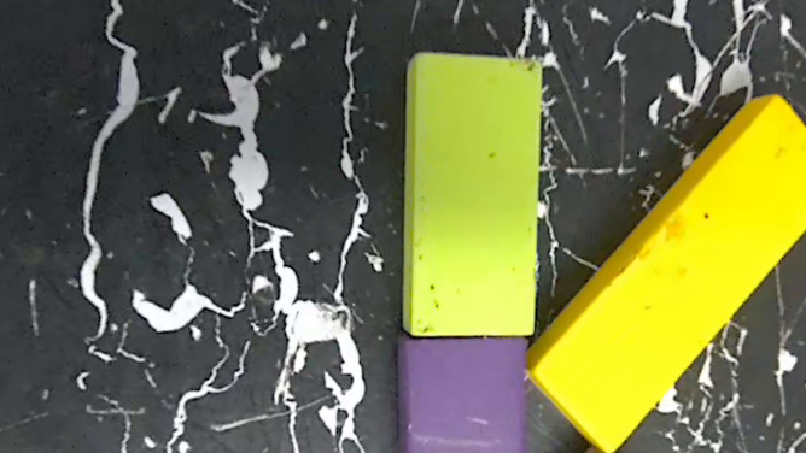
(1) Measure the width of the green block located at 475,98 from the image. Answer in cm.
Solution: I'd say 3 cm.
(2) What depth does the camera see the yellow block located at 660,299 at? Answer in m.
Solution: 0.20 m, roughly.
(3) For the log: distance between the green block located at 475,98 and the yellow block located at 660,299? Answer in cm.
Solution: My estimate is 6 cm.
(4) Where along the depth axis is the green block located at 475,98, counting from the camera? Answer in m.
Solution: I'd estimate 0.19 m.
